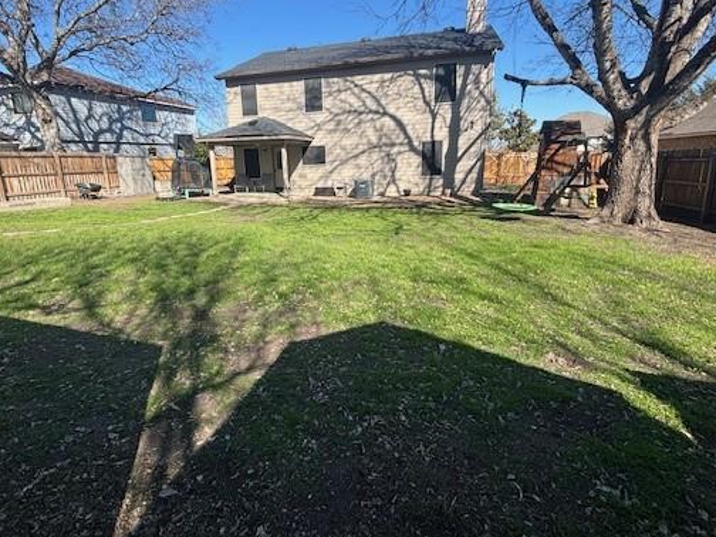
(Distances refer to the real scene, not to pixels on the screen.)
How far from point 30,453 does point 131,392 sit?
74 cm

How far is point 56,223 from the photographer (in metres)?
9.56

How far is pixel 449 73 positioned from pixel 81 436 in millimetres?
18277

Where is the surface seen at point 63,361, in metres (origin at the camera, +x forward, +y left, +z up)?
(3.56, 2.73, -0.85)

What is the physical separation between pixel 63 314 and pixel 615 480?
17.7 ft

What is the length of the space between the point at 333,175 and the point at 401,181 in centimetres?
327

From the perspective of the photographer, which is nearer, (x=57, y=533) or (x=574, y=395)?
(x=57, y=533)

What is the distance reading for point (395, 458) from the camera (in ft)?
8.44

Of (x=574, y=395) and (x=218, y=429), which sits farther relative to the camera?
(x=574, y=395)

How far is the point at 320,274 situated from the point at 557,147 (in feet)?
36.3

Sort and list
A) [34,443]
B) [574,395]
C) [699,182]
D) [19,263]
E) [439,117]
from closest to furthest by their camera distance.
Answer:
[34,443] → [574,395] → [19,263] → [699,182] → [439,117]

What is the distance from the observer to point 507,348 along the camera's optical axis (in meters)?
3.94

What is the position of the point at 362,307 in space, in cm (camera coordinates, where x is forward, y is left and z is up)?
(480, -4, -44)

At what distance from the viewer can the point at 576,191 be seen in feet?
45.7

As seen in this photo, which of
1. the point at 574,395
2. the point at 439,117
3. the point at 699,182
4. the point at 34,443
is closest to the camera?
the point at 34,443

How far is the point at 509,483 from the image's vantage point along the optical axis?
7.89ft

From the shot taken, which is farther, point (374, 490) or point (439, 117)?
point (439, 117)

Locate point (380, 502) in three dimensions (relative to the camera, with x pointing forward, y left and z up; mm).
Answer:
(2260, -106, -1244)

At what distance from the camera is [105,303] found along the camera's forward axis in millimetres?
4848

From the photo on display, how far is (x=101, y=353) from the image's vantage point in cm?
374

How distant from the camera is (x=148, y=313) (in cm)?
463

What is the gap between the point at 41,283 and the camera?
535cm

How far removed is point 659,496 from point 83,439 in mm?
3435
